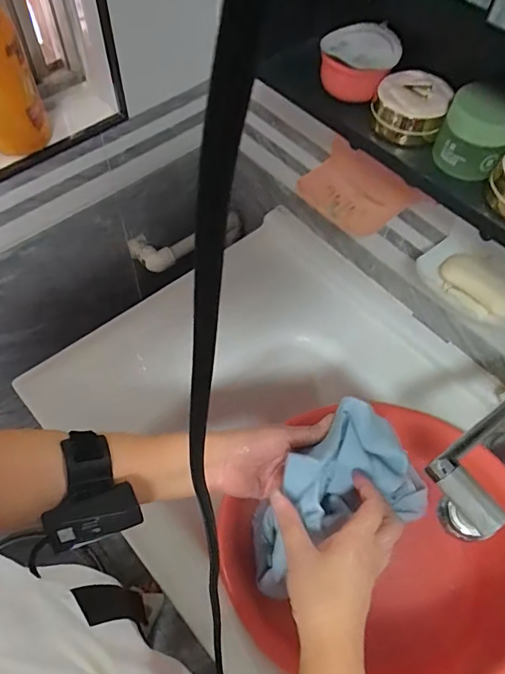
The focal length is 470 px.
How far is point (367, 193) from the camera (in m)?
0.612
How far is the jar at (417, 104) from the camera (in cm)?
46.6
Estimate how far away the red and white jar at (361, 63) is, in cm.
48.2
